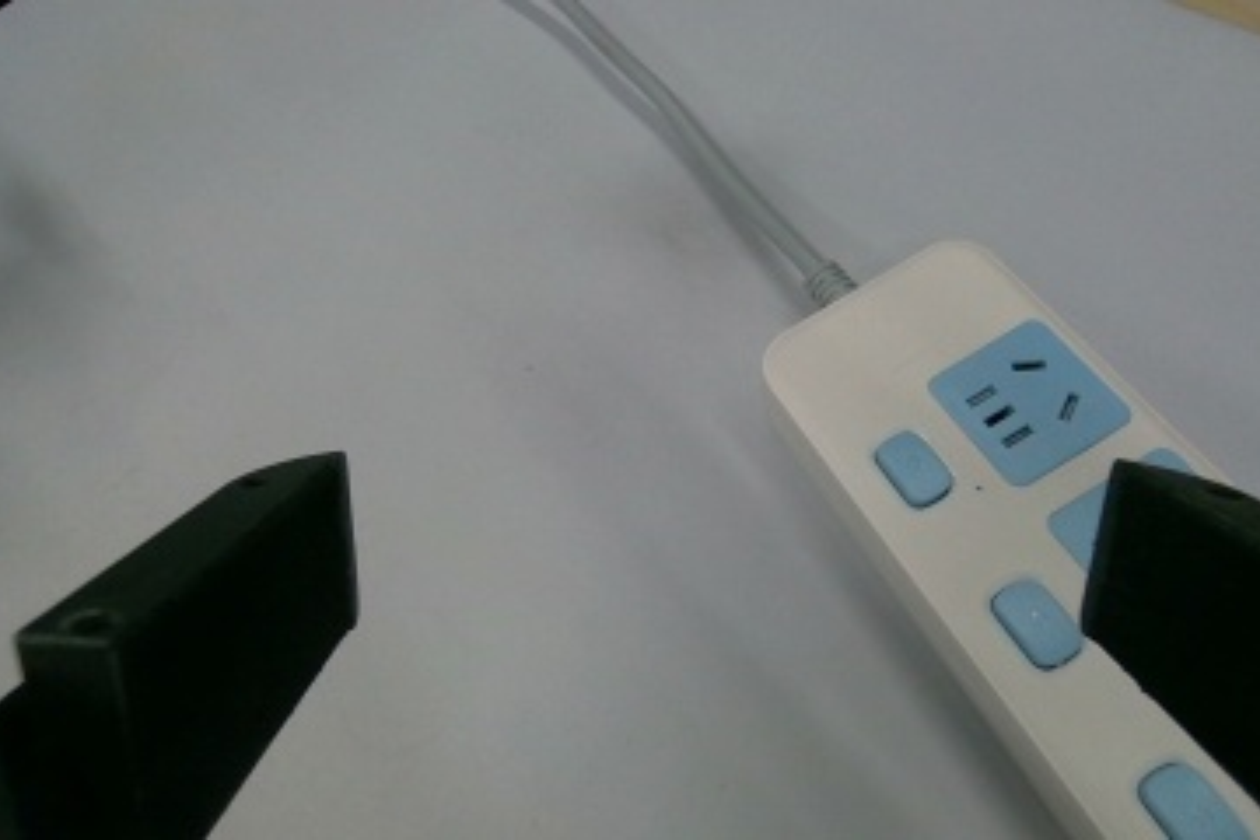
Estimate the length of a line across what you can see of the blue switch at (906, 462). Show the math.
Real size ~ 1.7 cm
Edge pixels: (885, 441), (939, 495)
Size in the image = sqrt((939 - 885)**2 + (495 - 441)**2) = 76 px
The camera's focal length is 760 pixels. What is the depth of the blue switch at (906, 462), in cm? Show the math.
Depth = focal length * real size / size in the image = 760 * 1.7 / 76 = 17.0 cm
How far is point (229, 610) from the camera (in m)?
0.069
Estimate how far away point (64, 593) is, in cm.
25.2
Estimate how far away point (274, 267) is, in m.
0.293
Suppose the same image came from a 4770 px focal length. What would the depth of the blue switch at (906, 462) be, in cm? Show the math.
Depth = focal length * real size / size in the image = 4770 * 1.7 / 76 = 106.7 cm
